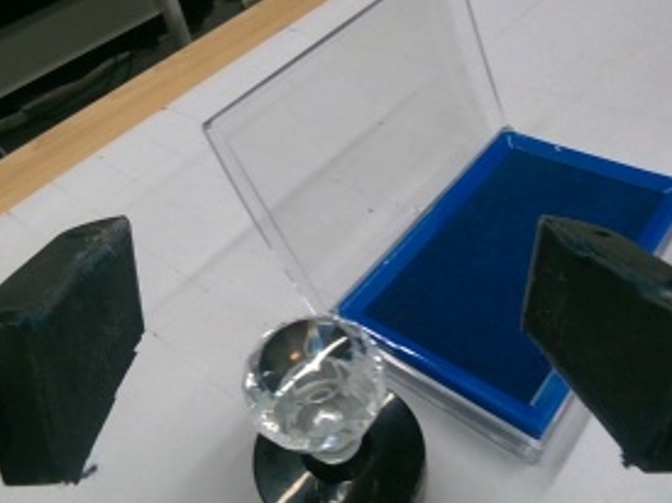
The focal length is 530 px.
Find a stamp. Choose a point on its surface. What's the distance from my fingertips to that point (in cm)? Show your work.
Where the fingertips would meet: pixel (329, 261), depth ≈ 10.8 cm
Stamp: pixel (326, 418), depth ≈ 12.2 cm
Forward = object depth − fingertip depth = 12.2 − 10.8 = 1.4 cm
Right of the fingertips ≈ 0.0 cm
Down from the fingertips ≈ 3.6 cm
Straight-line distance = √(forward² + right² + down²) = √(1.4² + 0.0² + 3.6²) = 3.9 cm
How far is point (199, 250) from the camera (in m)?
0.262
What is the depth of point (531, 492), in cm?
16.5
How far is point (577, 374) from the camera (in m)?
0.092
